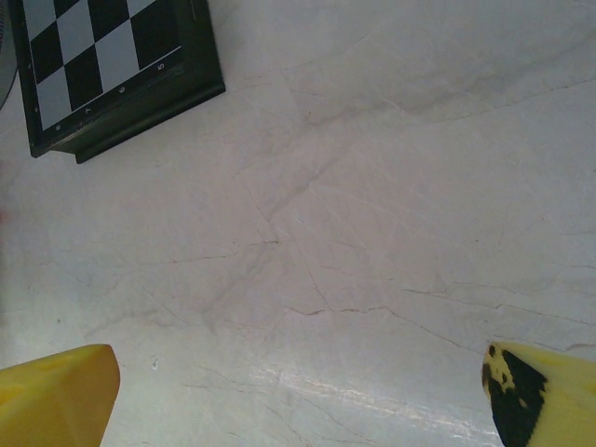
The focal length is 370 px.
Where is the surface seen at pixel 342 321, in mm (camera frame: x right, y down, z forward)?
(31, 61, 231)

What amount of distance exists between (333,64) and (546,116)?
4.80 inches

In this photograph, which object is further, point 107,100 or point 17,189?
point 17,189

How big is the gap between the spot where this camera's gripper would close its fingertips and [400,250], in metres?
0.14

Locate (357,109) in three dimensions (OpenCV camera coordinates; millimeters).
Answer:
(39, -71, 225)

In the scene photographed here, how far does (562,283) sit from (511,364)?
0.13 metres

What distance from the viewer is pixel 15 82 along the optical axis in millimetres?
397

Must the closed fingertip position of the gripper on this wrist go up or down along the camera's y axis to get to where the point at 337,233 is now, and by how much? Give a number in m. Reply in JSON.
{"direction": "up", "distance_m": 0.030}

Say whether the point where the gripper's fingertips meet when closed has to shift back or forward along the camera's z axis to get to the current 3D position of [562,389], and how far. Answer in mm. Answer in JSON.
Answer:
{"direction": "back", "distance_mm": 26}

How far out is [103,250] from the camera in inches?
13.15

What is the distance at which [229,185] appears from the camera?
26.9 centimetres

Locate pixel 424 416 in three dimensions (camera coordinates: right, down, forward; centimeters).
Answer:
(7.5, 11.1, 20.9)

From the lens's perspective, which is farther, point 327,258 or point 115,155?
point 115,155

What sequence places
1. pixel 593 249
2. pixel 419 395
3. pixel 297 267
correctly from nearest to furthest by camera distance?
pixel 593 249
pixel 419 395
pixel 297 267

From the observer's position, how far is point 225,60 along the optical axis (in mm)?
269

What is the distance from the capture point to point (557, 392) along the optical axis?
0.07m

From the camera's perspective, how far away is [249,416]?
264mm

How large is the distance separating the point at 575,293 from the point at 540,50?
0.399ft

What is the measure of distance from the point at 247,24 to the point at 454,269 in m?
0.22

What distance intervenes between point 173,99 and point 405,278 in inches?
8.24

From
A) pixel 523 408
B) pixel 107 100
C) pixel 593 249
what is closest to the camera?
pixel 523 408

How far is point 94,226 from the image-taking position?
0.34 m

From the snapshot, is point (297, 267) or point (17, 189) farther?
point (17, 189)

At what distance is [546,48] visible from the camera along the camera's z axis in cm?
18.0

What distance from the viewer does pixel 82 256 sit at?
0.35 meters

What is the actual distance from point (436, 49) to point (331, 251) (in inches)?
5.19

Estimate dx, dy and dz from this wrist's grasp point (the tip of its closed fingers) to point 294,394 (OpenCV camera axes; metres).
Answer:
(-0.001, 0.080, 0.154)
